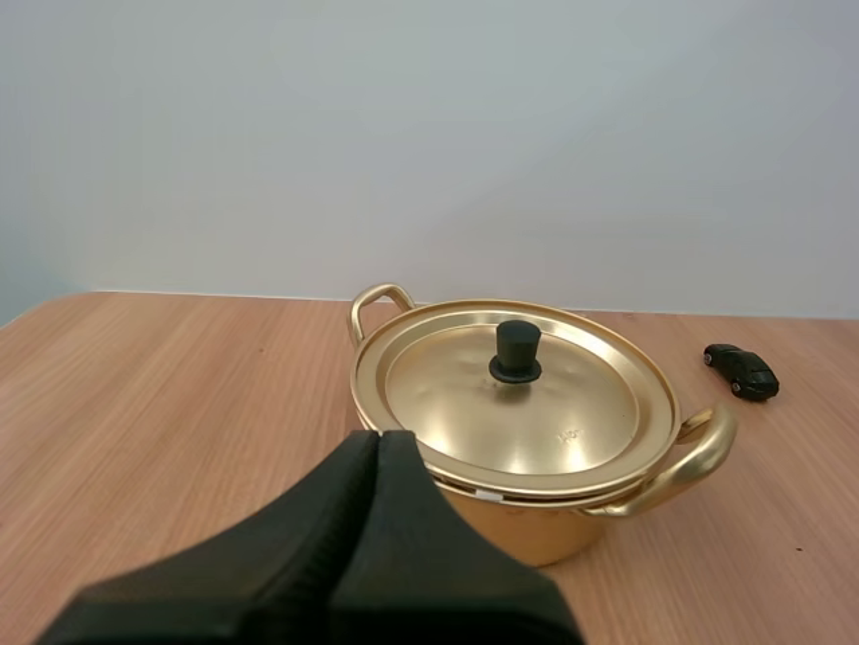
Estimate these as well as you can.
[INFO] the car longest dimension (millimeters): 59
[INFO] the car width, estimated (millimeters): 31
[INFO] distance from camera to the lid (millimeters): 256
